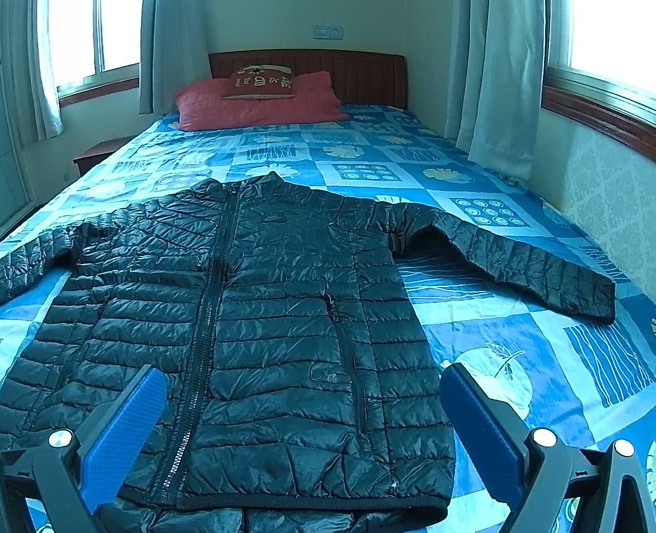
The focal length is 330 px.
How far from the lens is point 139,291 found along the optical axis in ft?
1.24

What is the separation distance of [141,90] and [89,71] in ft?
2.08

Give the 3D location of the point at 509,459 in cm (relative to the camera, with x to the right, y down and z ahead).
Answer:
(4.7, 4.8, 6.4)

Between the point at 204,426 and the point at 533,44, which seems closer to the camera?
the point at 204,426

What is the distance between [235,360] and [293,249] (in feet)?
0.67

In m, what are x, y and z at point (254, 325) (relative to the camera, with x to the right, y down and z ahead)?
(-0.076, 0.062, 0.336)

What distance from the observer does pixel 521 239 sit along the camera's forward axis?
60.0cm

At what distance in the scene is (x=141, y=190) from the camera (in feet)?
2.42

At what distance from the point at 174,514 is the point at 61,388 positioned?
0.608 feet

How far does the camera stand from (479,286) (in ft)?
1.54

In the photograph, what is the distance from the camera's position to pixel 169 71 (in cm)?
149.4

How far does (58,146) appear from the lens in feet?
5.39

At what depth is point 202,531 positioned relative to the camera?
6.17 inches

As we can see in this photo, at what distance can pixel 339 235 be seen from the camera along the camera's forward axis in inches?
19.50

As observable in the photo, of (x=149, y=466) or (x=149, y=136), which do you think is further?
(x=149, y=136)

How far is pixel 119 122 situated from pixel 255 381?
7.064 ft

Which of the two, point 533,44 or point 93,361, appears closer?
point 93,361

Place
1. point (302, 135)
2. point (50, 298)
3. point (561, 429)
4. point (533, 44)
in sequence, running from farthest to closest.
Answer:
point (302, 135) > point (533, 44) > point (50, 298) > point (561, 429)

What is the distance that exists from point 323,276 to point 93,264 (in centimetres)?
36.0

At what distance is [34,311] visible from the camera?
0.35 m

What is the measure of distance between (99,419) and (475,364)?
1.240 ft

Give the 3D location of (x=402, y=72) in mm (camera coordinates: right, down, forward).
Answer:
(459, -1155, 1695)

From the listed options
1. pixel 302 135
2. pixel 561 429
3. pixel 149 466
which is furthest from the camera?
pixel 302 135
